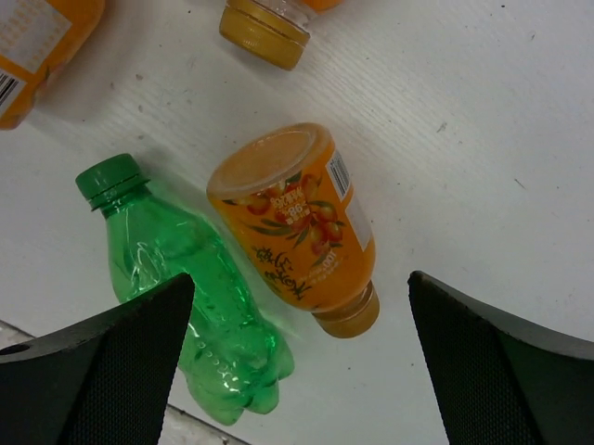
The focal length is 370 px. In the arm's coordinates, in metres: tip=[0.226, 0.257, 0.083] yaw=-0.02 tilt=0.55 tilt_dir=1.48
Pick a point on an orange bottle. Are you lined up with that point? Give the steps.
Orange bottle: pixel (42, 31)
Going straight down, the gripper lands at: (297, 217)
Offset right in the image: about -0.096 m
Offset up in the image: about 0.091 m
Image right, in the arm's axes = (cos(yaw), sin(yaw)) = (cos(-0.02), sin(-0.02)) = (1.000, -0.020)
Image up, in the arm's axes = (-sin(yaw), cos(yaw)) = (0.020, 1.000)
Move = offset right * image right + offset up * image up = -0.096 * (1.000, -0.020) + 0.091 * (0.020, 1.000) = (-0.094, 0.093) m
Goal = tip + move = (0.226, 0.257) + (-0.094, 0.093) = (0.132, 0.350) m
Length of the move = sqrt((-0.094)^2 + 0.093^2) = 0.132 m
Lined up (within 0.02 m)? 0.132 >= 0.02, so no
